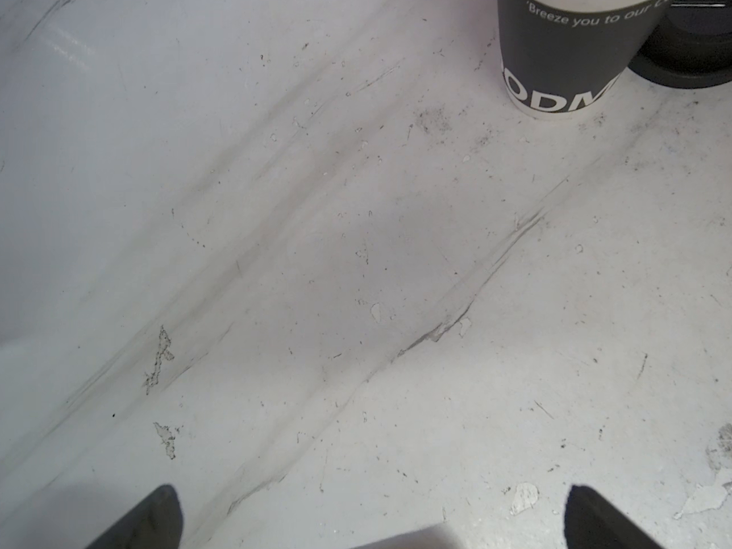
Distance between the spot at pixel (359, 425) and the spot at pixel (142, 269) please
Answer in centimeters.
Roughly 20.4 centimeters in a straight line.
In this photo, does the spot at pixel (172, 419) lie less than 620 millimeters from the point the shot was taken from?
Yep.
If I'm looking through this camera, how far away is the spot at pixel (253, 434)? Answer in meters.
0.259 meters or so.
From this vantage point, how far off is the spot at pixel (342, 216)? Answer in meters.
Close to 0.262 meters.
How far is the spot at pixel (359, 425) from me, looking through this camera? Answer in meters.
About 0.239 meters.
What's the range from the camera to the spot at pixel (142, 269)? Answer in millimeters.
Looks like 305 millimeters.
